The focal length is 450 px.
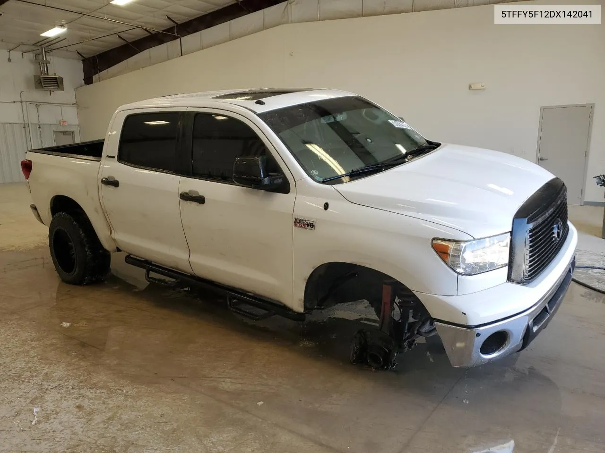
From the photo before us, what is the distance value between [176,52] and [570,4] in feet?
36.9

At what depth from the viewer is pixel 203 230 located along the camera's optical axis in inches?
133

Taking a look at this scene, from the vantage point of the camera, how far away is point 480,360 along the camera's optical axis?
2.40 m

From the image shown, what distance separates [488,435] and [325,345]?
4.43 ft

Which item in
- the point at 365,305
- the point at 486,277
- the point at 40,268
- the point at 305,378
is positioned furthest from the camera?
the point at 40,268

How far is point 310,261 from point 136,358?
1567 mm

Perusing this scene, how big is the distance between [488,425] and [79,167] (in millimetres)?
4076

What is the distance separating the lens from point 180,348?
11.4 feet

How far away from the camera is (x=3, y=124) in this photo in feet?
55.3

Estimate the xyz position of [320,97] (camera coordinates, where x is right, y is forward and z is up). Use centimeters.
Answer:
(15, 364, 104)

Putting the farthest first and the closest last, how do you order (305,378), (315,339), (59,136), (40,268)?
(59,136), (40,268), (315,339), (305,378)

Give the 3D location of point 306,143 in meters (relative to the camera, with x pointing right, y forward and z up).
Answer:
(0.03, 3.08, 0.56)

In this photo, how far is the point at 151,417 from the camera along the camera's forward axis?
264 centimetres

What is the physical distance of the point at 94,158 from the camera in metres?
4.37

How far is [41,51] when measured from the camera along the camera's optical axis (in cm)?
1741

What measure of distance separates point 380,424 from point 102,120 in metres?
18.5

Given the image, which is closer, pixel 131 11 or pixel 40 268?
pixel 40 268

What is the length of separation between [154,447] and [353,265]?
4.85 ft

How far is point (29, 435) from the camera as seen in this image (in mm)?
2523

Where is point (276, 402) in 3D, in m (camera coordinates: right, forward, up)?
(-0.16, 2.74, -1.07)

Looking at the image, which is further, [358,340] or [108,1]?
[108,1]

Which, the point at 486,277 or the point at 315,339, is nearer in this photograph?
the point at 486,277

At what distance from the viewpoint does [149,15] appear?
13.5 m
